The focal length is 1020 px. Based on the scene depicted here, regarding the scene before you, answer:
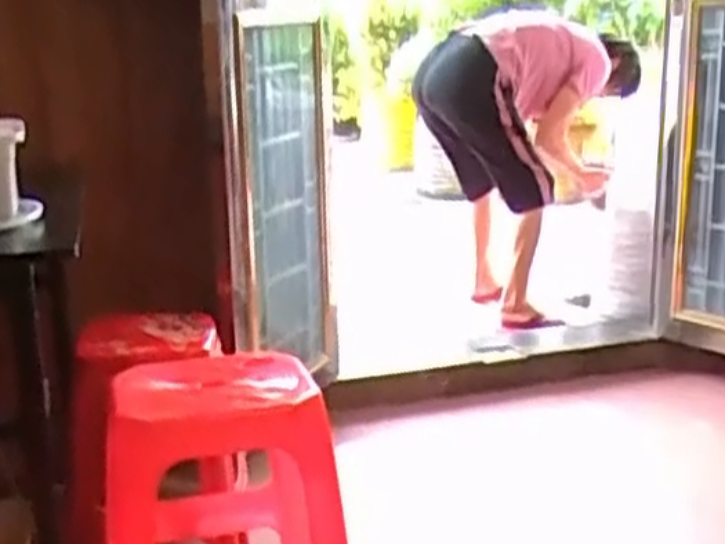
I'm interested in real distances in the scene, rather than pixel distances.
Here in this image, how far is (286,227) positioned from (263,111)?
0.322 m

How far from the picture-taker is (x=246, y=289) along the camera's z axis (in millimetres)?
2405

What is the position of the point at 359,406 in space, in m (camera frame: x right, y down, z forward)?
(-0.008, 0.353, 2.664)

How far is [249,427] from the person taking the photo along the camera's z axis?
5.091 ft

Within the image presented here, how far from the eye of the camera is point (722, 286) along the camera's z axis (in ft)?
9.224

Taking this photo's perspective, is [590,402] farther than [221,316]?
Yes

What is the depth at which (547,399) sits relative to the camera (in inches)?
110.98

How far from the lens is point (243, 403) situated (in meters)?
1.563

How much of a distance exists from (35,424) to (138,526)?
0.249m

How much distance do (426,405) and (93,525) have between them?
3.654ft

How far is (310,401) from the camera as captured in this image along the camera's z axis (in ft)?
5.248

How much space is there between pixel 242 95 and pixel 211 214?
0.870 ft

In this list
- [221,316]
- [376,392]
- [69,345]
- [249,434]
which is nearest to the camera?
[249,434]

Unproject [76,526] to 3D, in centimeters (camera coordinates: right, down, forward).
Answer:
(-52.4, 46.7, 184.0)

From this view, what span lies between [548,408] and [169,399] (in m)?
1.532

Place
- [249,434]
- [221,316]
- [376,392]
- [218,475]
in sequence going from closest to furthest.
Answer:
[249,434], [218,475], [221,316], [376,392]

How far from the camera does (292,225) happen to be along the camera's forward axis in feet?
8.139

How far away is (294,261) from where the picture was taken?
2.498 m

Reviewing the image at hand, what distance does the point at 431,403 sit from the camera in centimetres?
273.6

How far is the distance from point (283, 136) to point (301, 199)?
0.187 metres

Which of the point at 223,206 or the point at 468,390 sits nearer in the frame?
the point at 223,206

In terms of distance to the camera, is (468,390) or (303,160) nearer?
(303,160)

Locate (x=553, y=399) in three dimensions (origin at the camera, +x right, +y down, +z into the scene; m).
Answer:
(0.521, 0.350, 2.811)
